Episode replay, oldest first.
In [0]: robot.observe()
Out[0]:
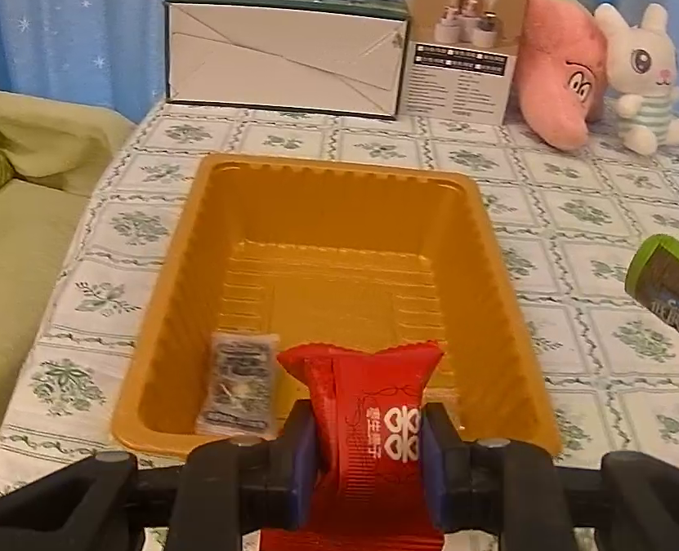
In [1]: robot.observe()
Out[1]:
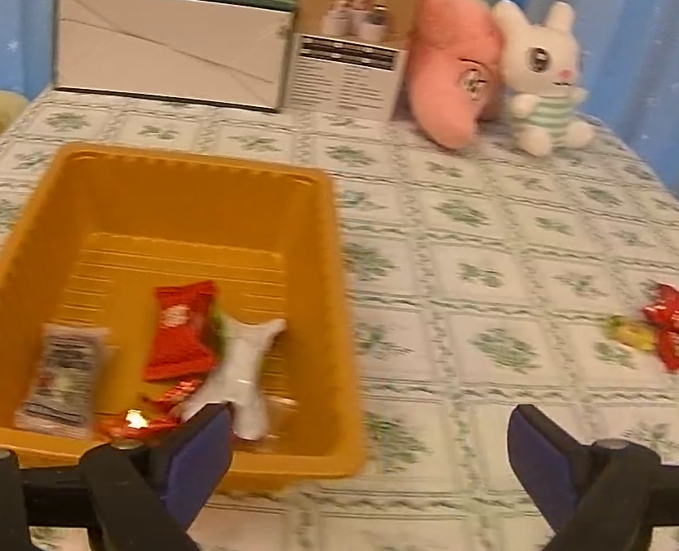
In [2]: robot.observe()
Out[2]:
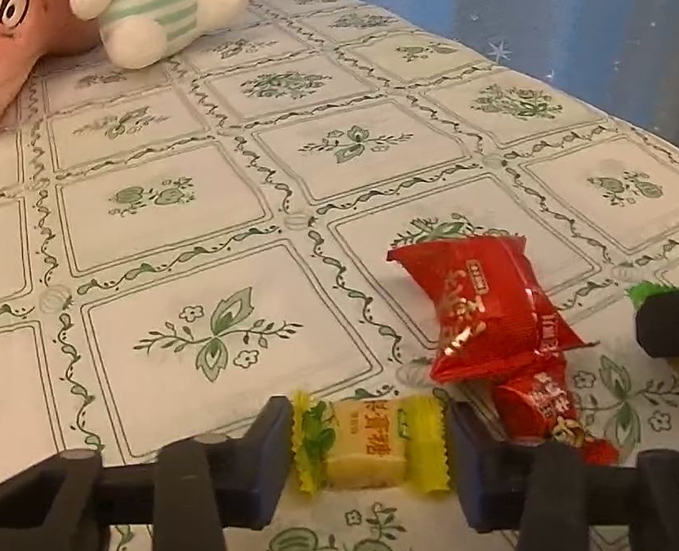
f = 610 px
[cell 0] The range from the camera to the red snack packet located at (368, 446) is 14 centimetres.
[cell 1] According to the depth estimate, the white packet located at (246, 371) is 34 centimetres from the camera.
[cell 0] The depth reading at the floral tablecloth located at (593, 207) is 58 centimetres.
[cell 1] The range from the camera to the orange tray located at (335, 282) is 37 centimetres.
